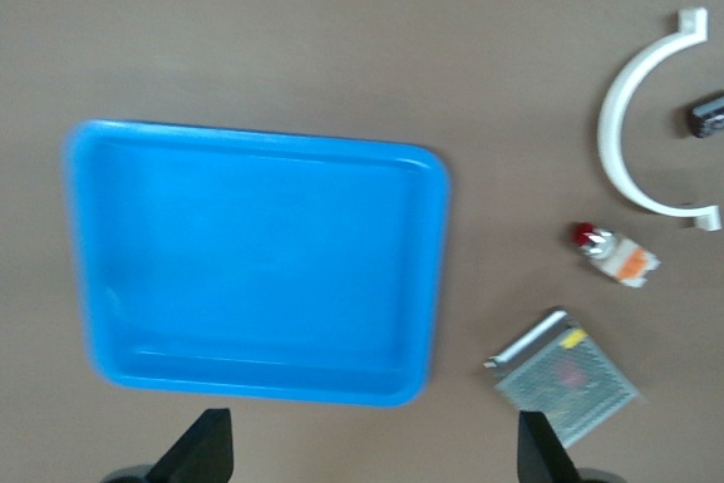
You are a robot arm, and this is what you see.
Q: Does the shallow blue plastic tray at (255, 264) measure narrower than 200 mm? Return a boolean.
A: False
Q: Which way, up or down in the image, would the white curved strip have to slide to end up at the shallow blue plastic tray at (255, 264)?
A: Down.
Q: The white curved strip stays where it is. Does the shallow blue plastic tray at (255, 264) need to be moved left or right to reach it?
A: Right.
